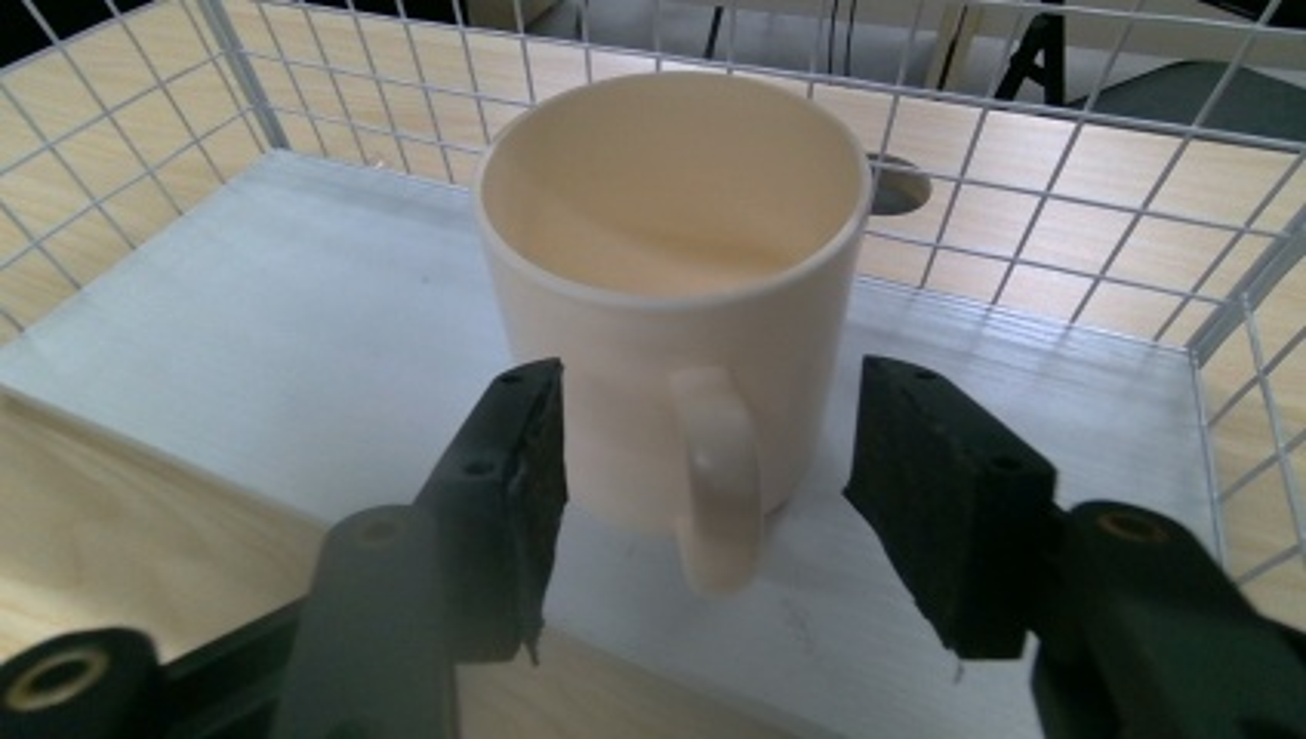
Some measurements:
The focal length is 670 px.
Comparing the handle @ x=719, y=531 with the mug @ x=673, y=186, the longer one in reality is the mug.
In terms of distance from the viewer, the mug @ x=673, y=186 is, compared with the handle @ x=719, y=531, farther.
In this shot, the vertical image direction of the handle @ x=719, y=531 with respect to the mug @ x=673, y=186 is down.
